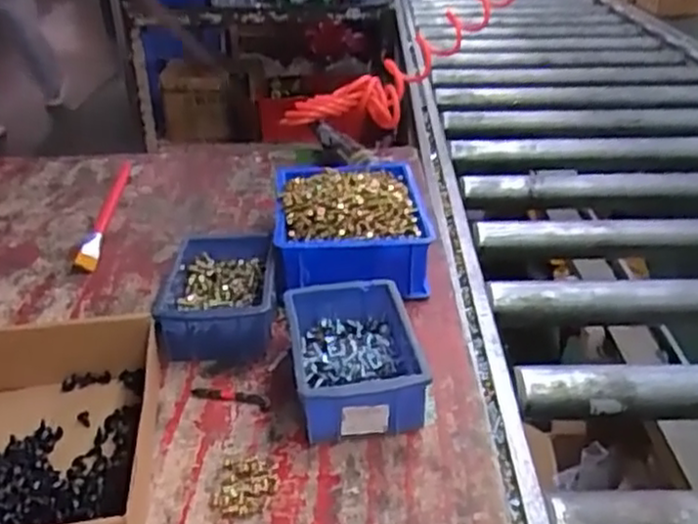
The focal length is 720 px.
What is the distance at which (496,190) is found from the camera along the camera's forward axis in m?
1.056

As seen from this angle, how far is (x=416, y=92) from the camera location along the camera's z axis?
1.325m

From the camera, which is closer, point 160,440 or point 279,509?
point 279,509

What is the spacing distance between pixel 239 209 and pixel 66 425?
0.401 metres

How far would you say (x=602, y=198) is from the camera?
3.451 feet

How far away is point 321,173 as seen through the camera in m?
0.791

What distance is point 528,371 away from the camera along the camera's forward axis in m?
0.654

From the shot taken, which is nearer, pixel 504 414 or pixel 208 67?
pixel 504 414

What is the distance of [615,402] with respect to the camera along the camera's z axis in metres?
0.638

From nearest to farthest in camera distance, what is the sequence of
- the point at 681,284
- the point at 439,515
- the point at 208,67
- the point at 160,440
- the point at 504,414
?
the point at 439,515, the point at 160,440, the point at 504,414, the point at 681,284, the point at 208,67

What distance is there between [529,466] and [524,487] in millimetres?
22

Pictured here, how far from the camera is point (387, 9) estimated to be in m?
2.023

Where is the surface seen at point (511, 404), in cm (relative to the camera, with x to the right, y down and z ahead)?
(13.7, 12.0, 61.0)

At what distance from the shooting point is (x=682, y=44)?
1.657 metres

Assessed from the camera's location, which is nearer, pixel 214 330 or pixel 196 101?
pixel 214 330

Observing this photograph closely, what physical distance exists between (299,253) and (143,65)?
2.057 metres

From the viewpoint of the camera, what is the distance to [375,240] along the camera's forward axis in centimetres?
66.6

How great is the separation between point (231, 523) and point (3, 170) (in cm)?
79.3

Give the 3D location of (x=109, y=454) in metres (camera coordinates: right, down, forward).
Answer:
(-0.171, 0.137, 0.517)

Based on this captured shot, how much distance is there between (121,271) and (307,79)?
6.200 feet

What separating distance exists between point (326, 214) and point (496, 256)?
12.42 inches

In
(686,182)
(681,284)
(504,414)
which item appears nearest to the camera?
(504,414)

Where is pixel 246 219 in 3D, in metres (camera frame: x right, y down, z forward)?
(-0.123, -0.051, 0.869)
